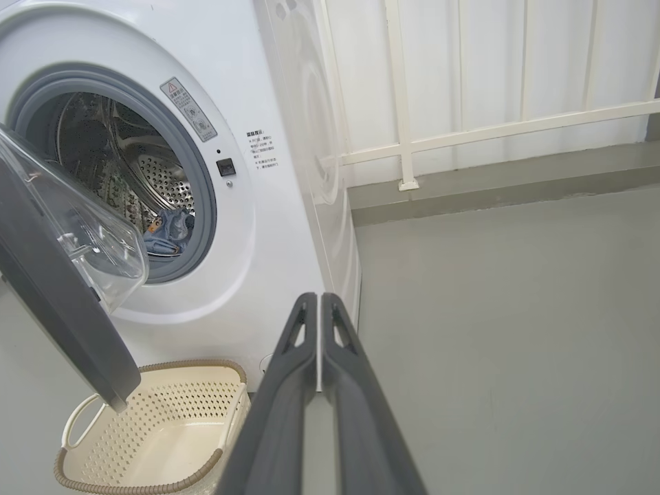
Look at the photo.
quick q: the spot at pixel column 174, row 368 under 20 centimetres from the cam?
nope
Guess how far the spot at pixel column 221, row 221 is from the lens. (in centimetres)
47.0
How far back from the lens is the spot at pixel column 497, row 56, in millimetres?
1033
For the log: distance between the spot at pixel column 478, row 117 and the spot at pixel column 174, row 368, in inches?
44.7
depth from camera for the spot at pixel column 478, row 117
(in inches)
44.3
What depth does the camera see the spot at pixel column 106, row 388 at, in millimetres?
268
